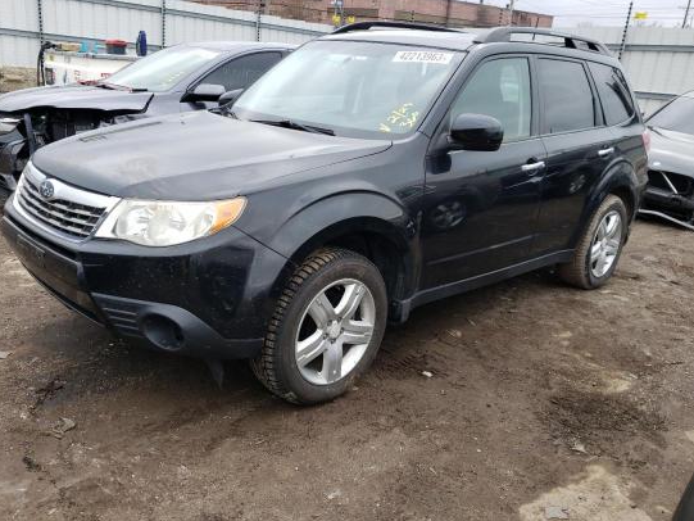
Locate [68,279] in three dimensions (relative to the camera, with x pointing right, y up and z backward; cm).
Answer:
(-120, -8, -281)

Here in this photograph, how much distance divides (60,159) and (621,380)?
331 cm

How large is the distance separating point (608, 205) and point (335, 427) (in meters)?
3.09

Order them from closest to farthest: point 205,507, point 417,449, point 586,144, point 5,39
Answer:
1. point 205,507
2. point 417,449
3. point 586,144
4. point 5,39

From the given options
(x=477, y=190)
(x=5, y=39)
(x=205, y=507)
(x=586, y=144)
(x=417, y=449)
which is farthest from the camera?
(x=5, y=39)

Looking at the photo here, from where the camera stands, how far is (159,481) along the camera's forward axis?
2.64 metres

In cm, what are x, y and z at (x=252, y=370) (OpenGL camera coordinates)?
(-46, -54, -320)

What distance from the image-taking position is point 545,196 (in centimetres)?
425

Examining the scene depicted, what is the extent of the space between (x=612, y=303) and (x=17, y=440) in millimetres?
4227

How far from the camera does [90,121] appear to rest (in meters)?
5.90

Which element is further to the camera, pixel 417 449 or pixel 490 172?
pixel 490 172

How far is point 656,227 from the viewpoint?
25.8ft

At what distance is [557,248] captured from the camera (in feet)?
15.4

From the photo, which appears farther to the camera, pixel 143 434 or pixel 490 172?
pixel 490 172

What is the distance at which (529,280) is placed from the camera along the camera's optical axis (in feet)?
18.0

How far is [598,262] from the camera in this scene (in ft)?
17.3

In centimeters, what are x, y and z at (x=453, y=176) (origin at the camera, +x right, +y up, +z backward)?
(57, 45, -352)

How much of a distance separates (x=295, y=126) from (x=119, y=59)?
6.67 metres

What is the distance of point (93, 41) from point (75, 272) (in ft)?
53.5

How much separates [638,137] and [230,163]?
12.2 feet

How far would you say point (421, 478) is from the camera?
279 cm

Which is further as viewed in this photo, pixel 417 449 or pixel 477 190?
pixel 477 190

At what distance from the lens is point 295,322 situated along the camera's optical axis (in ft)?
9.60
